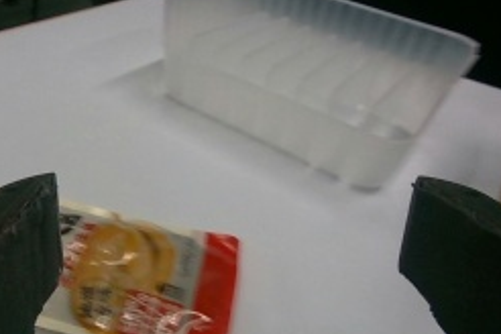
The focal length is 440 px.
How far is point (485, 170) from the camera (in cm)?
38.1
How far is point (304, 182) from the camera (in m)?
0.337
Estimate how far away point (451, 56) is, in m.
0.368
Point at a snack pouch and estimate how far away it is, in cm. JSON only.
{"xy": [141, 300], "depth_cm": 22.4}
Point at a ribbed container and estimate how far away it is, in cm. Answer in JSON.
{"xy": [318, 72], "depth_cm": 43.7}
